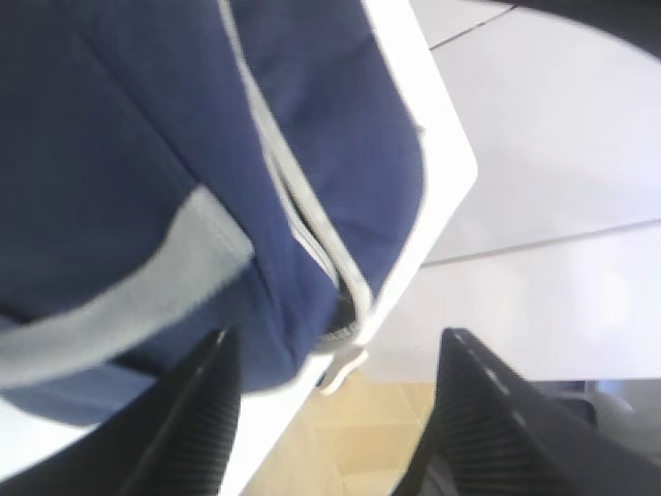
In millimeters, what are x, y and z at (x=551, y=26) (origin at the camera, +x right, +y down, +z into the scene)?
(267, -248, 620)

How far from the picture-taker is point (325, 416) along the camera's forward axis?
4.801 ft

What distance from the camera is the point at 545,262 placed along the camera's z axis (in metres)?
0.886

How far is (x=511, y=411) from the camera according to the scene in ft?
0.268

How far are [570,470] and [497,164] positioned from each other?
0.761 meters

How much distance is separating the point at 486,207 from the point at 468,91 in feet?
0.704

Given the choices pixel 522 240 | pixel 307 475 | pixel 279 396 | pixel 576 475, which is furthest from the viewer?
pixel 307 475

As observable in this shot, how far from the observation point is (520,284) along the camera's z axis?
94.1 centimetres

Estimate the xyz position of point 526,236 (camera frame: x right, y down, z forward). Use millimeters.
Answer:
(328, 8, 856)

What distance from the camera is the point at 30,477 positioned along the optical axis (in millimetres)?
63

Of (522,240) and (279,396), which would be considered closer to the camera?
(279,396)

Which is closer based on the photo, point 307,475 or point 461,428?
point 461,428

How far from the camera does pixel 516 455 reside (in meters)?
0.075

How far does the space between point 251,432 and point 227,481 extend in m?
0.032

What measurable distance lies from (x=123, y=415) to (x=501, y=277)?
3.100 ft

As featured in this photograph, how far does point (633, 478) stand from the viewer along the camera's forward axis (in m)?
0.063

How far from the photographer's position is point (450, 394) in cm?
10.8
